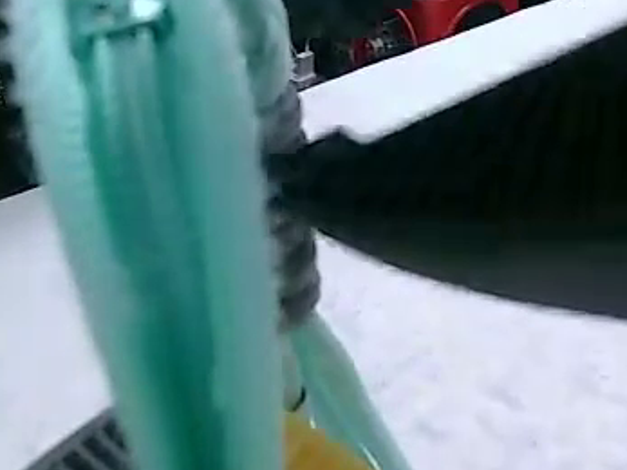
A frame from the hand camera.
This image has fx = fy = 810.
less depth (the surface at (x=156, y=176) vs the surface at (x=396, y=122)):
the surface at (x=156, y=176)
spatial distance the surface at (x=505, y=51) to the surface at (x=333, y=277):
29.9 cm
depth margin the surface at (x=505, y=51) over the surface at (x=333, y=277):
21.6 cm
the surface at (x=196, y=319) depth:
8.8 cm
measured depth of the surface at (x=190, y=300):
8.8 cm
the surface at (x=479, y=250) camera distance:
8.3 cm
